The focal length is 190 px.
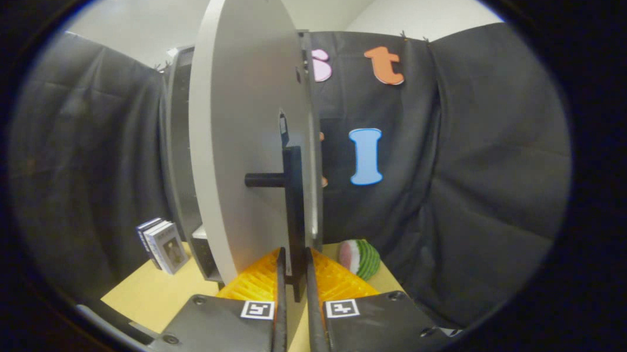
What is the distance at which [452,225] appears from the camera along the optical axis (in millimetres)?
778

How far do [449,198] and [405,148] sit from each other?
1.268ft

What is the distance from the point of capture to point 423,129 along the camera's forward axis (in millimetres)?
839

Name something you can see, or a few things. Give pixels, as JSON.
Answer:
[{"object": "door handle", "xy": [293, 213]}, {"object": "table", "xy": [149, 297]}]

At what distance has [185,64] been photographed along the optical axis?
35.1 centimetres

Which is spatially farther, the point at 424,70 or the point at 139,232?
the point at 424,70

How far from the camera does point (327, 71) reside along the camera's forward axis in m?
0.823

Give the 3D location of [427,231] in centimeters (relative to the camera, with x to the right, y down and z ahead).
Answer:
(68.7, 37.8, 95.6)

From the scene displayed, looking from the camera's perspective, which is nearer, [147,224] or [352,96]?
[147,224]

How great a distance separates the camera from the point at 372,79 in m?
0.817

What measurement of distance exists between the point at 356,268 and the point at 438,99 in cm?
102.7

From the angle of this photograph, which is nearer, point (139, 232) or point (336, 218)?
point (139, 232)

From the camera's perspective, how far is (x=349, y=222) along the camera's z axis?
39.37 inches

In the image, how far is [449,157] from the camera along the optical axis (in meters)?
0.807

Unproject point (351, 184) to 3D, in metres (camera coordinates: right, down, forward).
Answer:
(0.189, 0.047, 0.945)

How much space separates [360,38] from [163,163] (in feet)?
4.570

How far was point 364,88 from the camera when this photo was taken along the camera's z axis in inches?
32.75

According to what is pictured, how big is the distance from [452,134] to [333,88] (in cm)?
66.2
